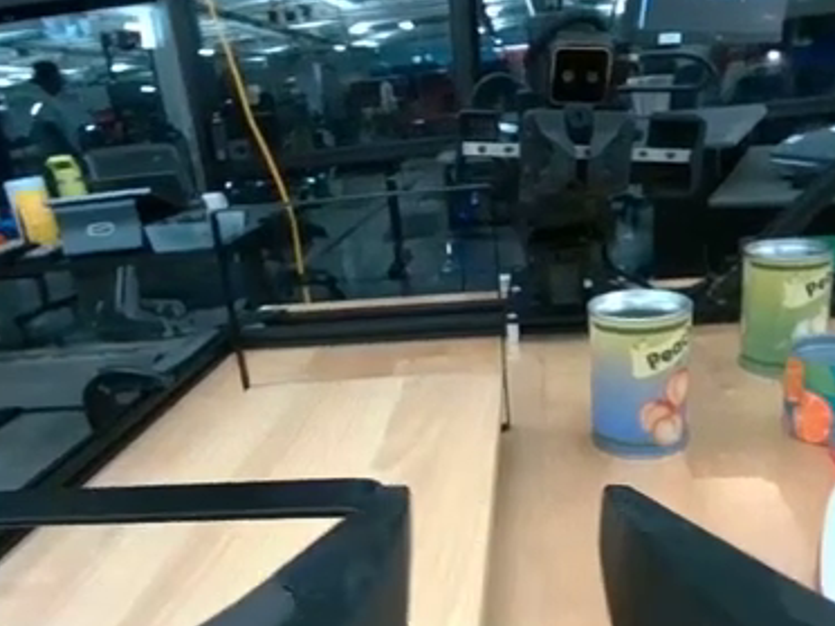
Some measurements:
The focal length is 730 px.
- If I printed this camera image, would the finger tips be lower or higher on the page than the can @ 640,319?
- Lower.
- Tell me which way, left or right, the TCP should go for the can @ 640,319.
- Right.
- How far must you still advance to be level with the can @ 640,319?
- Around 13.5 inches.
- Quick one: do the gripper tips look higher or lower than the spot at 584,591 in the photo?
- Higher.
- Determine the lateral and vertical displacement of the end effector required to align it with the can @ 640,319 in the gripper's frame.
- Right by 4.6 inches, then down by 2.3 inches.
